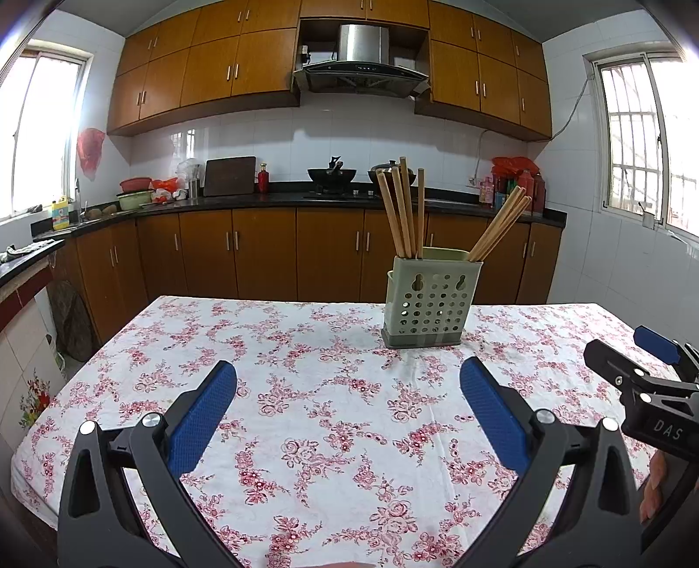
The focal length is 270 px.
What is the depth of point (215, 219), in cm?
143.3
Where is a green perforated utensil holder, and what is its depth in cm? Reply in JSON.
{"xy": [430, 290], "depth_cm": 37.1}
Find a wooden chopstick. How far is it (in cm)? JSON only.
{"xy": [379, 174], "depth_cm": 27.4}
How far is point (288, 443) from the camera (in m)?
0.23
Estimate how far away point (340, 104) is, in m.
1.74
